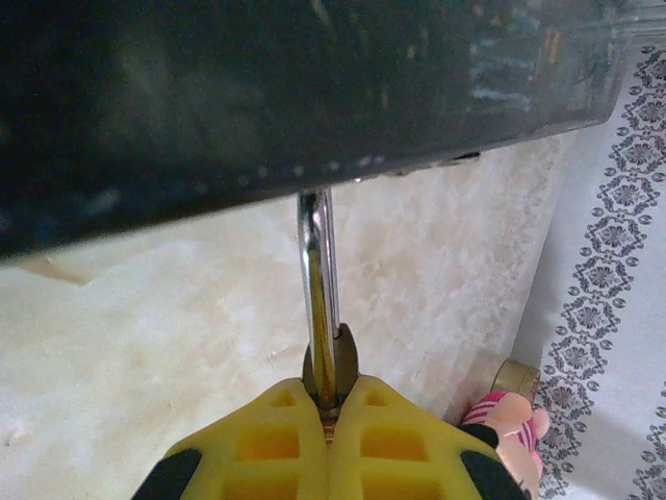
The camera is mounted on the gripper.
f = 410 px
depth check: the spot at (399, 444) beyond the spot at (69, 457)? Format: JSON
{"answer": false}

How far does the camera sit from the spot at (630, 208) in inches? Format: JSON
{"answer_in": 22.2}

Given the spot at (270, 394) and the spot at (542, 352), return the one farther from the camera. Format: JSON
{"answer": "spot at (542, 352)"}

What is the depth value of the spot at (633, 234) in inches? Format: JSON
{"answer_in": 21.9}

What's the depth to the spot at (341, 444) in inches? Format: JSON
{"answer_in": 2.6}

